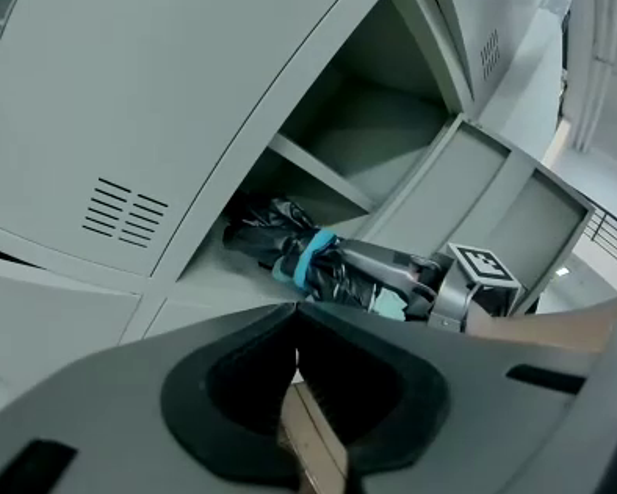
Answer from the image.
* **depth reading for the shelf @ (326, 170) (cm):** 31.9
* **greater camera distance (point (263, 82), point (334, 104)):** point (334, 104)
* **deeper object, point (448, 239) vs point (282, 54):** point (448, 239)
* **depth reading for point (436, 129) (cm):** 36.5
* **measured depth of point (104, 236) (cm):** 17.6
* **measured depth of point (382, 196) (cm):** 43.4
